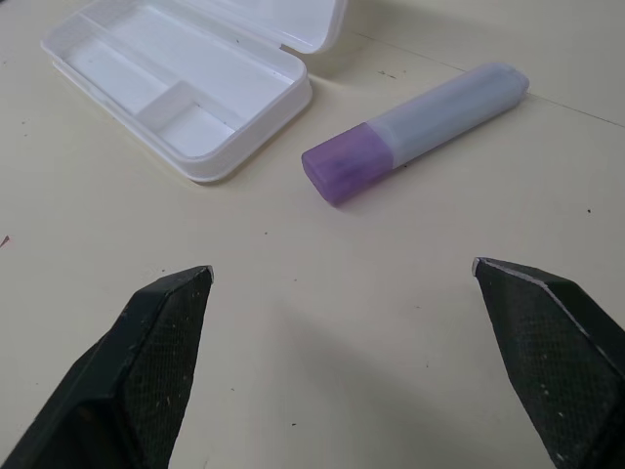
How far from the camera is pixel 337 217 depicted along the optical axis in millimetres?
166

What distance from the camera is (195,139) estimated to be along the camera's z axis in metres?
0.207

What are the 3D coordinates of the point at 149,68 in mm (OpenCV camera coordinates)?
(-101, -107, 246)

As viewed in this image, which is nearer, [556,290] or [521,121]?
[556,290]

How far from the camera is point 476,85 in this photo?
6.97 inches

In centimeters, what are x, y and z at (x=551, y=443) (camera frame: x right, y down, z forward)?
(4.6, 3.9, 7.1)

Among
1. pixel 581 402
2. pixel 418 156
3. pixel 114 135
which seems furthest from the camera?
pixel 114 135

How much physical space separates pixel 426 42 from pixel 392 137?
0.089 meters

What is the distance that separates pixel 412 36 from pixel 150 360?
22.4 cm

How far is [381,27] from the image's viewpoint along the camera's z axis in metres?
0.228

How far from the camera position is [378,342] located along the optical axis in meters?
0.128

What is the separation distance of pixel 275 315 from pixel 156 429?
7.9cm

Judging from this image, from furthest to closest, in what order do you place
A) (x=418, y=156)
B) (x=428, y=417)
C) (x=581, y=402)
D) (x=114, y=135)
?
1. (x=114, y=135)
2. (x=418, y=156)
3. (x=428, y=417)
4. (x=581, y=402)

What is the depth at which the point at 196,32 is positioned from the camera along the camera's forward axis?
10.06 inches

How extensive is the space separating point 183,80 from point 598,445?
0.246m

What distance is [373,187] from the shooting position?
0.171 metres

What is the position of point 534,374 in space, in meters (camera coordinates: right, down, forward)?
(0.045, 0.028, 0.076)

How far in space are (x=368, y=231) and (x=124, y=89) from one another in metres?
0.185

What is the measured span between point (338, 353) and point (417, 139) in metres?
0.096

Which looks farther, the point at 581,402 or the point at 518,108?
the point at 518,108

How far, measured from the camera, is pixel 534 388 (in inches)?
2.99

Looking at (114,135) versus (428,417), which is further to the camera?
(114,135)

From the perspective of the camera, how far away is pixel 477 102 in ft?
0.564
